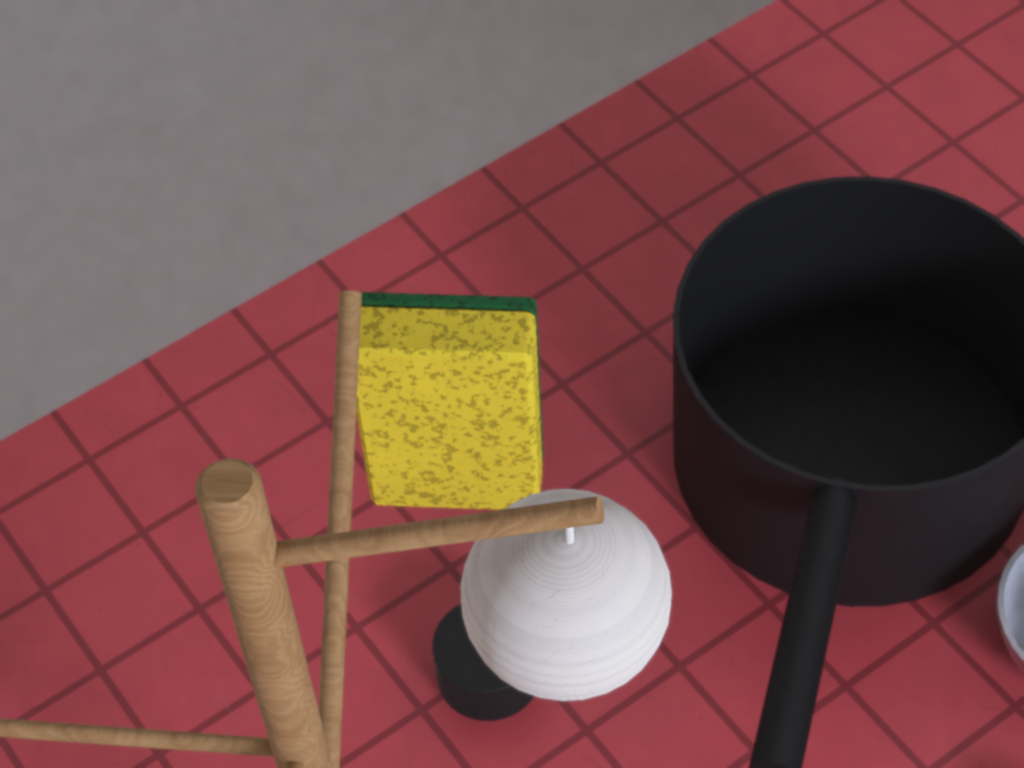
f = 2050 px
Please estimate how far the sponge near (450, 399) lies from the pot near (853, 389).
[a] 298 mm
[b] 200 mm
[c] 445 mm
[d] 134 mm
[c]
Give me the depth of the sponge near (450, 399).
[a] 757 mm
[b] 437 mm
[a]
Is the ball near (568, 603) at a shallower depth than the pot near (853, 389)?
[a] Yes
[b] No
[a]
